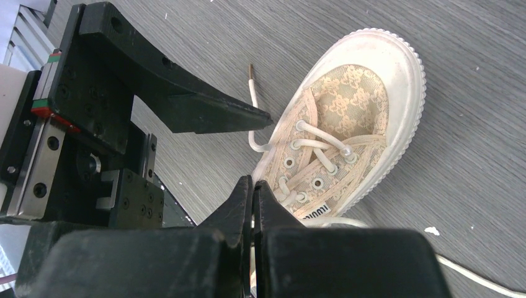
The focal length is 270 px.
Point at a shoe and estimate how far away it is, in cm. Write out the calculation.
Location: (335, 148)
Endpoints: (301, 83), (391, 169)
Apparent size = √((391 - 301)² + (169 - 83)²) = 124 px
Physical size ≈ 9.5 cm
Distance from the camera = focal length × physical size / apparent size = 270 × 9.5 / 124 = 20.7 cm
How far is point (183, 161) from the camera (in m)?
0.335
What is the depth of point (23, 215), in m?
0.096
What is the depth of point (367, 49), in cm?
18.4
